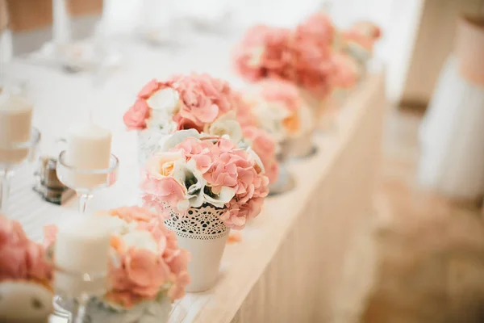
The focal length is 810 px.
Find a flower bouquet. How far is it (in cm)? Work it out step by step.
Location: (203, 196)
Edges: (194, 130), (206, 288)
Span in pixels = √((206 - 194)² + (288 - 130)²) = 158 px
Actual span ≈ 22.7 cm
Depth = focal length · actual span / span in pixels = 810 · 22.7 / 158 = 116.4 cm
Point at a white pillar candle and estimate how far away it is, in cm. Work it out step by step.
Location: (82, 253)
Edges: (73, 295), (91, 215)
Span in pixels = √((91 - 73)² + (295 - 215)²) = 82 px
Actual span ≈ 9.7 cm
Depth = focal length · actual span / span in pixels = 810 · 9.7 / 82 = 95.8 cm
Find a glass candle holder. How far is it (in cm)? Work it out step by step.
Location: (86, 178)
Edges: (59, 178), (117, 178)
Span in pixels = 117 - 59 = 58 px
Actual span ≈ 8.0 cm
Depth = focal length · actual span / span in pixels = 810 · 8.0 / 58 = 111.7 cm
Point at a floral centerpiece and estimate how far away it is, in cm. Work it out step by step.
Location: (191, 114)
Edges: (135, 102), (267, 135)
Span in pixels = √((267 - 135)² + (135 - 102)²) = 136 px
Actual span ≈ 21.9 cm
Depth = focal length · actual span / span in pixels = 810 · 21.9 / 136 = 130.4 cm
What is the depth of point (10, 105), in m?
1.092
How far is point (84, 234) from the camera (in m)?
0.945
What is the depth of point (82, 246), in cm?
94.3
